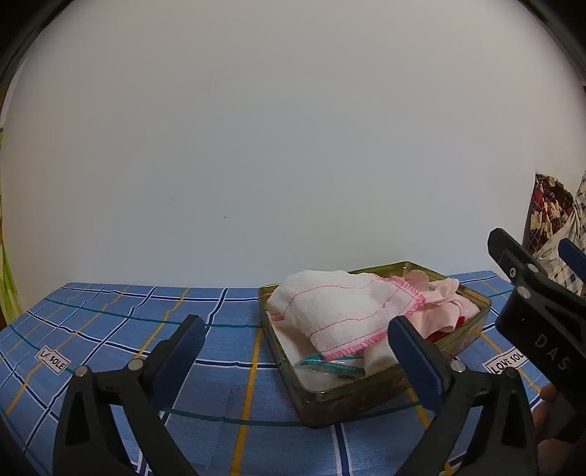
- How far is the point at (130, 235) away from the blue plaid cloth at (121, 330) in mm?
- roughly 194 millimetres
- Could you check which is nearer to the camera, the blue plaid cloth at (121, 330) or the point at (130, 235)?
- The blue plaid cloth at (121, 330) is in front.
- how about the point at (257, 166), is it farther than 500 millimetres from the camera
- no
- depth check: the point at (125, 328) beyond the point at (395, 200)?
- no
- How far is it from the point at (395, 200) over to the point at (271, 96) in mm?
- Approximately 294 millimetres.
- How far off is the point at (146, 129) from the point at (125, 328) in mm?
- The distance is about 356 millimetres.
